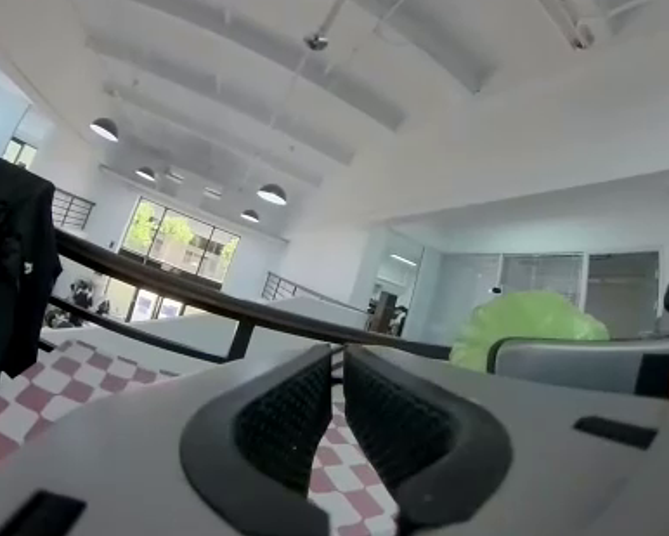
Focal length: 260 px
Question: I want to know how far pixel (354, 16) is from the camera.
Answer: 188.8 centimeters.

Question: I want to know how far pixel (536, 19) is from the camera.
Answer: 120.8 centimeters.

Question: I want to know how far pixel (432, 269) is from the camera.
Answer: 460.2 centimeters.

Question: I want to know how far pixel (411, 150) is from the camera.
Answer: 312.3 centimeters.

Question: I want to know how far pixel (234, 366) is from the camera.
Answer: 8.9 centimeters.

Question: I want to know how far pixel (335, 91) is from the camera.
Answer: 304.3 centimeters.

